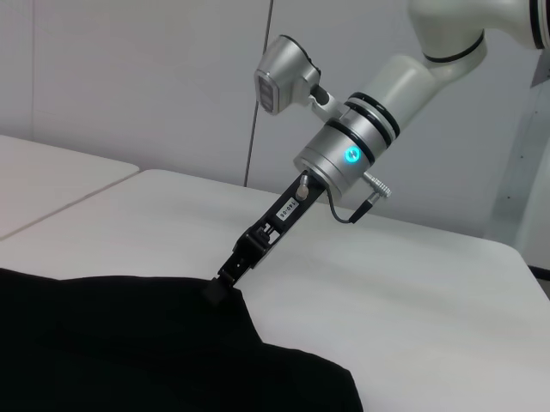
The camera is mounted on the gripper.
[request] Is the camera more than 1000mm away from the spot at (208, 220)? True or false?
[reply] False
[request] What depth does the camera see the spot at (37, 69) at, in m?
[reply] It's 0.853m away.
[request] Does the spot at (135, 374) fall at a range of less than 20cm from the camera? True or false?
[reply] False
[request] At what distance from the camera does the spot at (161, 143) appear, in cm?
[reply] Depth: 85.9cm.
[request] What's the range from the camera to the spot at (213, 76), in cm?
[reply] That's 80.8cm.
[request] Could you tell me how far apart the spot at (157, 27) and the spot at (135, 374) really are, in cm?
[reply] Best guess: 59.4cm.
